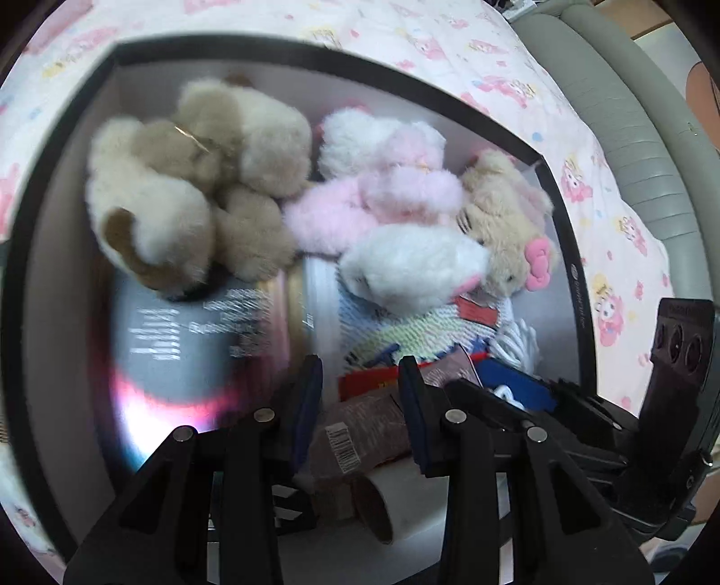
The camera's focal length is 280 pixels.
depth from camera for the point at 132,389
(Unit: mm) 107
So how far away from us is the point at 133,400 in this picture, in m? 0.106
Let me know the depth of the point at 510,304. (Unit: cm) 22.8
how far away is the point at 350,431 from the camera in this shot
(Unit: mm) 130
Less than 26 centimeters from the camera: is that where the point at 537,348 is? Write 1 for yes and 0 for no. 1
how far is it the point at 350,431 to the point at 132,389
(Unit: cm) 12.3
